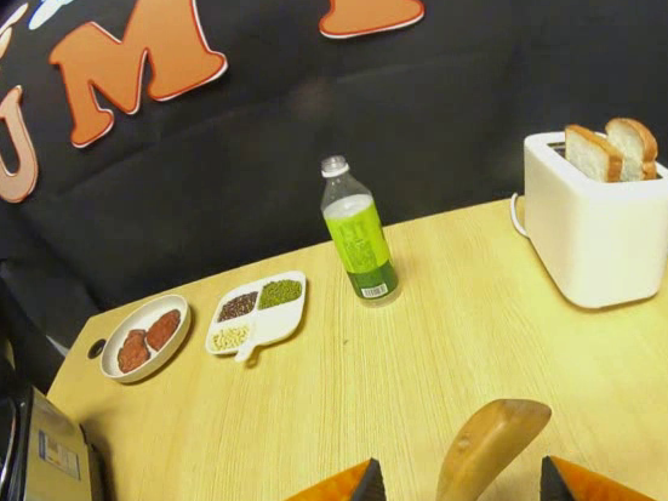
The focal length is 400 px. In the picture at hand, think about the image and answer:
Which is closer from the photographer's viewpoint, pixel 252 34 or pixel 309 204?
pixel 252 34

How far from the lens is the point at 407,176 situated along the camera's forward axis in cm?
66.3

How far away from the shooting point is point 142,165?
66.8 cm

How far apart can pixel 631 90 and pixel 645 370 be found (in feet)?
1.951

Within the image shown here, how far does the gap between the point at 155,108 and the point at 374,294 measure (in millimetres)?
540

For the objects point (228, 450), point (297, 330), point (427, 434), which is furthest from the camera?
point (297, 330)

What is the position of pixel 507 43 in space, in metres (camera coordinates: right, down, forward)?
(0.245, -0.401, 0.514)

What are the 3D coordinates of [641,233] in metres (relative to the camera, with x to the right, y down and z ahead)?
(0.283, -0.028, 0.284)

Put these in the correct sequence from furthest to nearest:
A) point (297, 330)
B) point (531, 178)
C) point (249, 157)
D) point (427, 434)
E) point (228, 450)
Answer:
point (249, 157), point (297, 330), point (531, 178), point (228, 450), point (427, 434)

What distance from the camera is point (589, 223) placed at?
0.989 feet

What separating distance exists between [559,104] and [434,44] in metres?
0.249

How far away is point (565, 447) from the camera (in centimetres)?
23.4

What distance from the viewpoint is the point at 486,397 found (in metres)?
0.313

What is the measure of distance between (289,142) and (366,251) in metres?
0.308

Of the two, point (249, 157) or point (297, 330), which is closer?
point (297, 330)

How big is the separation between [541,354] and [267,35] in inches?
25.43

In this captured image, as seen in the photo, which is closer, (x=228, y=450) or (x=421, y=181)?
(x=228, y=450)

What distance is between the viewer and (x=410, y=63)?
557 mm

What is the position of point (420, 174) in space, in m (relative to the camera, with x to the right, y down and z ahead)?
(0.143, -0.152, 0.658)

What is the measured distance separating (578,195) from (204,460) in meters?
0.501

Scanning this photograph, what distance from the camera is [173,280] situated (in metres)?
0.812

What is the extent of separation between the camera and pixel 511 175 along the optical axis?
642 mm

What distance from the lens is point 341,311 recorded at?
51.8cm
